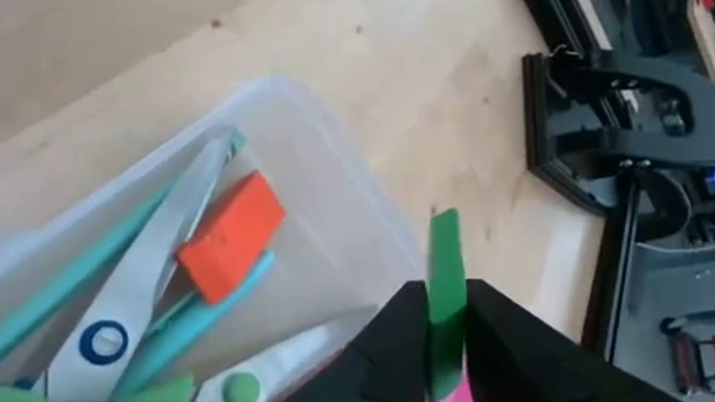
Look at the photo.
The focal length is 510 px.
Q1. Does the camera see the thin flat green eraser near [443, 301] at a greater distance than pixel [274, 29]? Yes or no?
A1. no

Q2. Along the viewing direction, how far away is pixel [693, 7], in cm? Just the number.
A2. 184.9

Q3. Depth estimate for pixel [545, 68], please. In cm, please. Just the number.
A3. 38.1

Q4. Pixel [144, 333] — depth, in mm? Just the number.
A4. 141

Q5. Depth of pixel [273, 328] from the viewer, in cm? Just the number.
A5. 18.4

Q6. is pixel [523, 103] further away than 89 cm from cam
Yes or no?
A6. no

